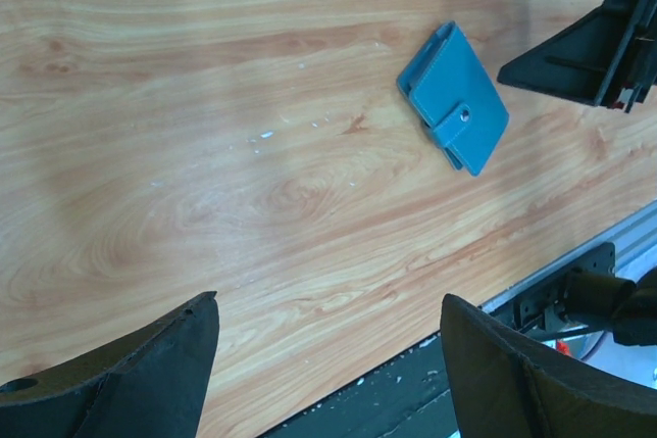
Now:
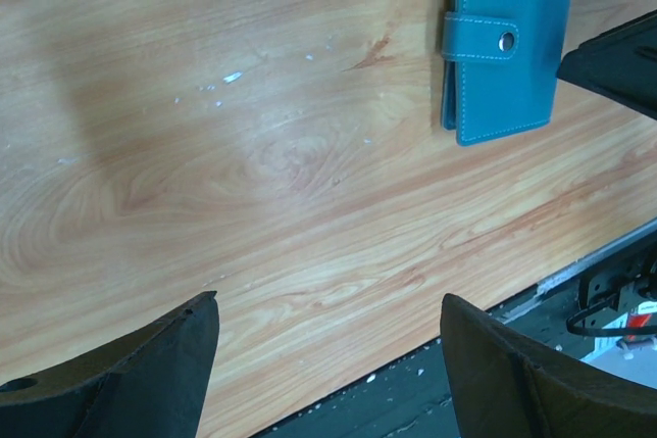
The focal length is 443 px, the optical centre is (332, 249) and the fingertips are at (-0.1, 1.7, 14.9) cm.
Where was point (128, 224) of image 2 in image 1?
[189, 233]
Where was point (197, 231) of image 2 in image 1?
[236, 242]
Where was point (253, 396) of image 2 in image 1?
[269, 391]
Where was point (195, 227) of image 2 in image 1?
[235, 239]
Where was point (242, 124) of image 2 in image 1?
[271, 166]
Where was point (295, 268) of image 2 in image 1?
[303, 277]
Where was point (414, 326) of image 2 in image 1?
[392, 335]
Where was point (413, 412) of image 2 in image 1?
[395, 418]
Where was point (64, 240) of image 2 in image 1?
[146, 243]
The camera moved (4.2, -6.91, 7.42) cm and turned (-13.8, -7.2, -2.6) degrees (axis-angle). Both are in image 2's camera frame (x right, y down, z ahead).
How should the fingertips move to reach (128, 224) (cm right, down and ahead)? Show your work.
In image 1: (189, 233)
Lens distortion: small
Without the rotation = (189, 233) rotated by (13.8, 7.2, 2.6) degrees = (248, 120)
Shift in x = 248 - 128 = 120 px
Pixels from centre = 248 - 332 = -84 px
Depth = (focal length * move right - pixels from centre * move ahead) / shift = (443 * 4.2 - (-84) * 7.42) / 120 = (1860.6 - (-623.28)) / 120 = 2483.88 / 120 = 20.7 cm
Right of the camera = (x - centre x) * depth / focal length = (128 - 332) * 20.7 / 443 = -9.5 cm
Down from the camera = (y - centre y) * depth / focal length = (224 - 249) * 20.7 / 443 = -1.2 cm
Offset = (right, down, depth) - fingertips = (-9.5, -1.2, 20.7) - (-0.1, 1.7, 14.9) = (-9.4, -2.9, 5.8) cm
Between the fingers? no
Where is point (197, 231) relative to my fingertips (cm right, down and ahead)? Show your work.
In image 1: (236, 242)
Lens distortion: small
Without the rotation = (236, 242) rotated by (13.8, 7.2, 2.6) degrees = (294, 131)
Shift in y = 131 - 231 = -100 px
Pixels from centre = 131 - 249 = -118 px
Depth = (focal length * move down - pixels from centre * move ahead) / shift = (443 * (-6.91) - (-118) * 7.42) / (-100) = (-3061.13 - (-875.56)) / (-100) = -2185.57 / (-100) = 21.9 cm
Right of the camera = (x - centre x) * depth / focal length = (197 - 332) * 21.9 / 443 = -6.7 cm
Down from the camera = (y - centre y) * depth / focal length = (231 - 249) * 21.9 / 443 = -0.9 cm
Offset = (right, down, depth) - fingertips = (-6.7, -0.9, 21.9) - (-0.1, 1.7, 14.9) = (-6.6, -2.6, 7.0) cm
Between the fingers? no
